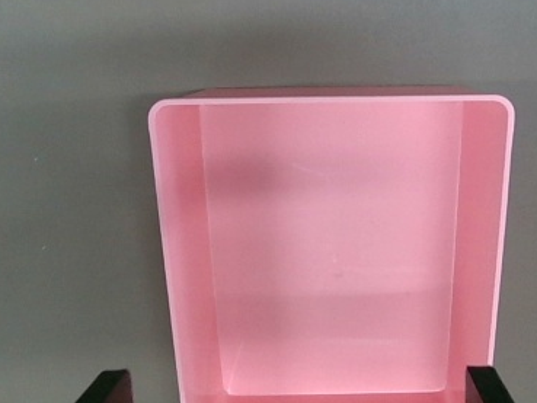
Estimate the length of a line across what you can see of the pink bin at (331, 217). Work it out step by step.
Physical size ≈ 24.2 cm
Opposite edges: (168, 288), (498, 284)
Size in the image = √((498 − 168)² + (288 − 284)²) = 330 px
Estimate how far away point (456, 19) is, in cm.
44.7
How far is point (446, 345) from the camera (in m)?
0.534
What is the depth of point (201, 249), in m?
0.482
